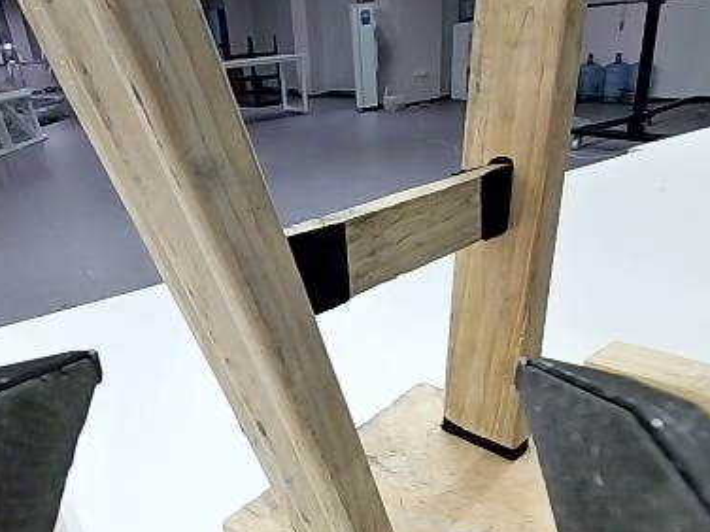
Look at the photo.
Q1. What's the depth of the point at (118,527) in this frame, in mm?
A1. 240 mm.

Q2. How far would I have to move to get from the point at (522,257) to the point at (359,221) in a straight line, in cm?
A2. About 8.9 cm.

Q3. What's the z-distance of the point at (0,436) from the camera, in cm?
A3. Roughly 6.5 cm.

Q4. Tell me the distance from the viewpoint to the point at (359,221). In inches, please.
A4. 6.7 in or so.

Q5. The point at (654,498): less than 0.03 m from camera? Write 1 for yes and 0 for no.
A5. 0

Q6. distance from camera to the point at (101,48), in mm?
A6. The camera is 108 mm from the point at (101,48).

